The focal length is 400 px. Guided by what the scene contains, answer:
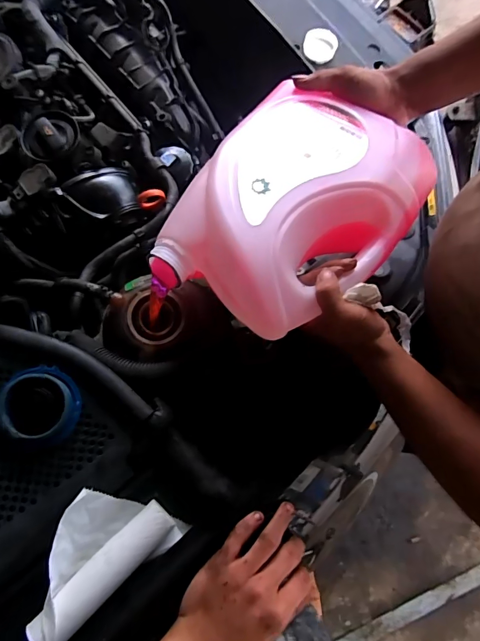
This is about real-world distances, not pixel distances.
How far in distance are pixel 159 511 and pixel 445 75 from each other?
545mm

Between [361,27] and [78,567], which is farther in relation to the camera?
[361,27]

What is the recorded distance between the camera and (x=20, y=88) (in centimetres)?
61.2

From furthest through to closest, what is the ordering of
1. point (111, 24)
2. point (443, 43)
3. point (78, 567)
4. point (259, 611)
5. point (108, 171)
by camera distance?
1. point (111, 24)
2. point (108, 171)
3. point (443, 43)
4. point (78, 567)
5. point (259, 611)

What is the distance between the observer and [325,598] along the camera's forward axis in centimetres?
111.6

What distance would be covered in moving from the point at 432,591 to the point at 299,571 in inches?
43.60

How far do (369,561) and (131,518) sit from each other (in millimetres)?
1041

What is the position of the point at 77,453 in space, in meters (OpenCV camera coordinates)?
(-0.163, 0.134, 0.379)

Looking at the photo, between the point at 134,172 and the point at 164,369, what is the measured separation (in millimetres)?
352

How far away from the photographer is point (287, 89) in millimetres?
489

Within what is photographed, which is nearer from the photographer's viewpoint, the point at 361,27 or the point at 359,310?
the point at 359,310

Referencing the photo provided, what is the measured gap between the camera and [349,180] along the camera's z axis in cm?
42.3

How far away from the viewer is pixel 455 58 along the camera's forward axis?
0.443 metres

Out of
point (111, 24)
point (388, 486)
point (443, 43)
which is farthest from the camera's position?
point (388, 486)

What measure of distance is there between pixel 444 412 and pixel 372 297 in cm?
12.8

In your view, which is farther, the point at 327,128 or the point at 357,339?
the point at 327,128

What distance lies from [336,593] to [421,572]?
26.6cm

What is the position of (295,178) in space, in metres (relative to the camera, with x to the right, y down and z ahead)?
(0.054, -0.142, 0.415)

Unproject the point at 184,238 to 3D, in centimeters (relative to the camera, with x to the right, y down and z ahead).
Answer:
(-5.8, -8.2, 40.4)

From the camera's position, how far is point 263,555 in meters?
0.337

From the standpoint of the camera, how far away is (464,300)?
1.201 ft

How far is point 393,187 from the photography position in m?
0.438

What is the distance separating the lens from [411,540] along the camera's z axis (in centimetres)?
118.8
